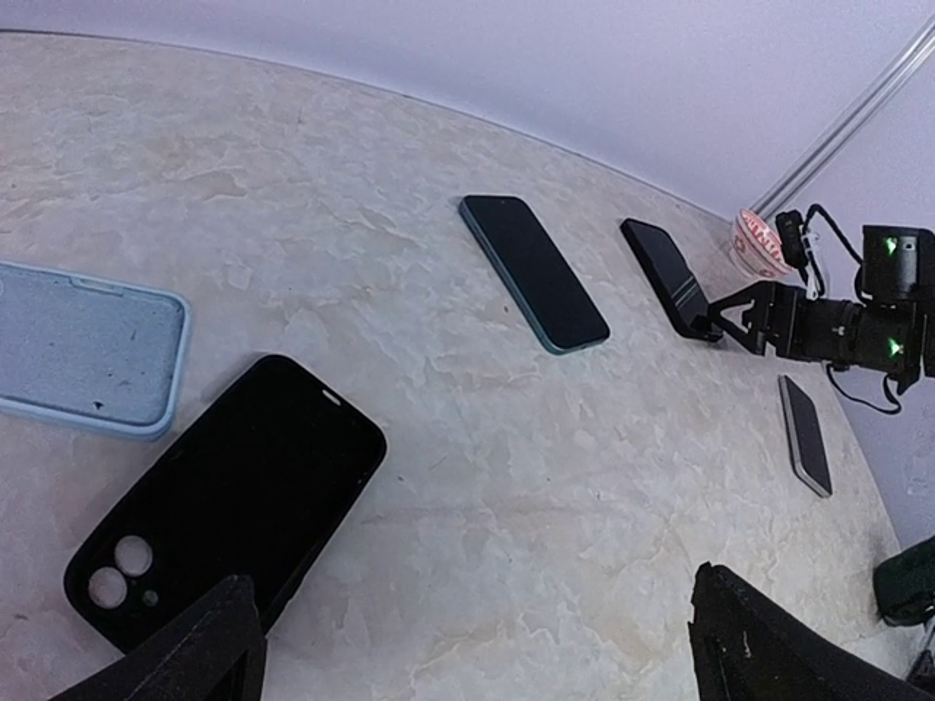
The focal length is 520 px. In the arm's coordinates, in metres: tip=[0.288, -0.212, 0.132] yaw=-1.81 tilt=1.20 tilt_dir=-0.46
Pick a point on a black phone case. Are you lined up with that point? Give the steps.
Black phone case: pixel (249, 495)
Spot straight below the gripper: (328, 651)
Offset right in the image ~ -0.041 m
Offset up in the image ~ 0.060 m
Image right, in the arm's axes = (cos(yaw), sin(yaw)) = (cos(-1.81), sin(-1.81)) = (-0.237, -0.972)
Image up, in the arm's axes = (-sin(yaw), cos(yaw)) = (0.972, -0.237)
Move = offset right * image right + offset up * image up = -0.041 * (-0.237, -0.972) + 0.060 * (0.972, -0.237) = (0.068, 0.026) m
Target = tip + move = (0.288, -0.212) + (0.068, 0.026) = (0.356, -0.186) m
Length of the move = sqrt(0.068**2 + 0.026**2) = 0.073 m
Lined up (within 0.02 m)? 0.073 >= 0.02, so no
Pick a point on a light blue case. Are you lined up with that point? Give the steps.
Light blue case: pixel (92, 346)
Spot straight below the gripper: (328, 651)
Offset right in the image ~ -0.133 m
Offset up in the image ~ 0.108 m
Image right, in the arm's axes = (cos(yaw), sin(yaw)) = (cos(-1.81), sin(-1.81)) = (-0.237, -0.972)
Image up, in the arm's axes = (-sin(yaw), cos(yaw)) = (0.972, -0.237)
Move = offset right * image right + offset up * image up = -0.133 * (-0.237, -0.972) + 0.108 * (0.972, -0.237) = (0.136, 0.104) m
Target = tip + move = (0.288, -0.212) + (0.136, 0.104) = (0.424, -0.108) m
Length of the move = sqrt(0.136**2 + 0.104**2) = 0.171 m
Lined up (within 0.02 m)? 0.171 >= 0.02, so no
